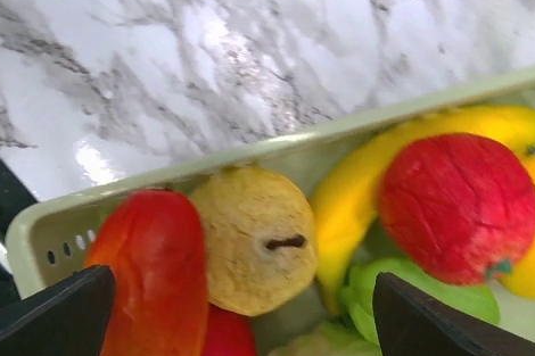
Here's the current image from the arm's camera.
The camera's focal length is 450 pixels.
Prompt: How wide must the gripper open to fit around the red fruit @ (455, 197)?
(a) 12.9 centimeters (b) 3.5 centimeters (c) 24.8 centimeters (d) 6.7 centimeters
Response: d

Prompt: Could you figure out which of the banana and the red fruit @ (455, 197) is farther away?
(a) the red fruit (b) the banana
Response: b

